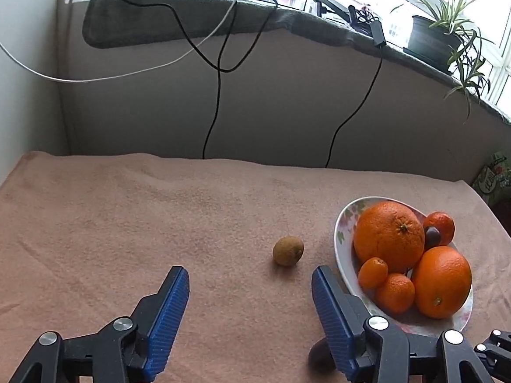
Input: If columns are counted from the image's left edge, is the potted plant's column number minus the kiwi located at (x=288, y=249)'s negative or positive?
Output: Positive
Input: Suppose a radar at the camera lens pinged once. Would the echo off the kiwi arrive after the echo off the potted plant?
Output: No
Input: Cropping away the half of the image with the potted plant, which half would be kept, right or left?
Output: Left
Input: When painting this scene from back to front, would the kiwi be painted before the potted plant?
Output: No
